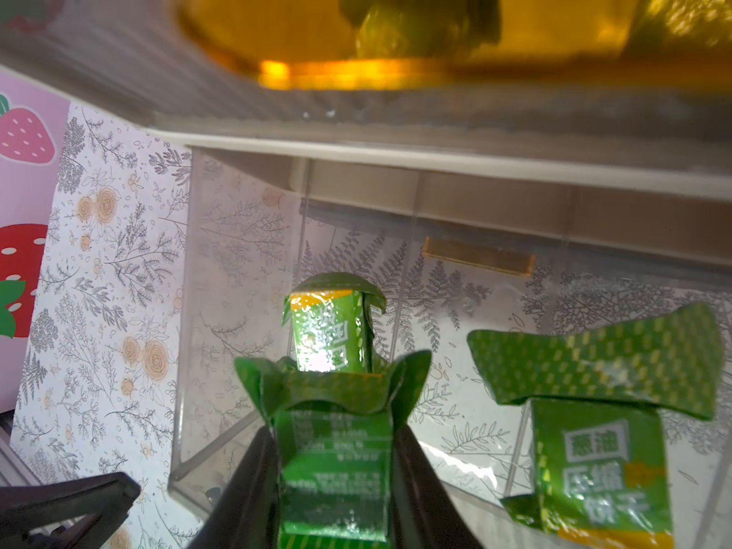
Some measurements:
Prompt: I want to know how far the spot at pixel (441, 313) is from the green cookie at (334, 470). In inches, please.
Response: Around 6.0 inches, point to point.

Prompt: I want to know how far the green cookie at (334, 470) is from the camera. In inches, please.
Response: Roughly 3.2 inches.

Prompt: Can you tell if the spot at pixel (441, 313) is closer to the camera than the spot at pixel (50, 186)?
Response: yes

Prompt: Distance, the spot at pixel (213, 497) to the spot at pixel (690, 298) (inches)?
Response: 10.8 inches

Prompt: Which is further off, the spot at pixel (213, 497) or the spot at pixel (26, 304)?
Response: That would be the spot at pixel (26, 304).

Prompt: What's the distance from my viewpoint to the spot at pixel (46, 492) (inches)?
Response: About 4.9 inches.

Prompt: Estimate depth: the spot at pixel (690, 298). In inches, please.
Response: It's roughly 7.3 inches from the lens.

